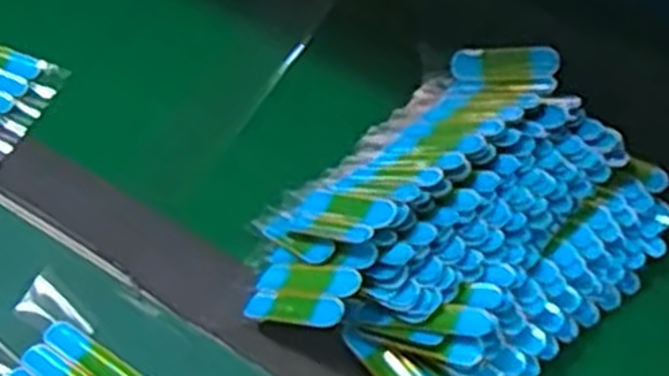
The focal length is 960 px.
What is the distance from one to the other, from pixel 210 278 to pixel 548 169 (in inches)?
6.71

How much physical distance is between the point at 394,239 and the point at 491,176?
2.46 inches

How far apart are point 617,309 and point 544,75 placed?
4.84 inches

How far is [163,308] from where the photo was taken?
470 millimetres

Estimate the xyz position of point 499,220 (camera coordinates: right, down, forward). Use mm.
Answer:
(73, 15, 462)

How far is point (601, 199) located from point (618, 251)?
0.028m

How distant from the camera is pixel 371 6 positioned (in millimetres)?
853

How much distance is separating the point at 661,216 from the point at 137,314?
0.885ft

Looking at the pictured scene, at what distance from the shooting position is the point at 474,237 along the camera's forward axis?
1.488ft

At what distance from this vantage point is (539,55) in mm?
515

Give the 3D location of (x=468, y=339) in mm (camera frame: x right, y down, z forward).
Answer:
(55, 64, 428)

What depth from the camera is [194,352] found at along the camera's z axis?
45.7 cm

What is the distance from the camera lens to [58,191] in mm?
488

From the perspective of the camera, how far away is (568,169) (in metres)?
0.488

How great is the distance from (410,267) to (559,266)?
7.9cm

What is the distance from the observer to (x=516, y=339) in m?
0.451

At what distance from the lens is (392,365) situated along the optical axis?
0.459 m

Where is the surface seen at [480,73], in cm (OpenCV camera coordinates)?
(7.6, -6.2, 53.5)
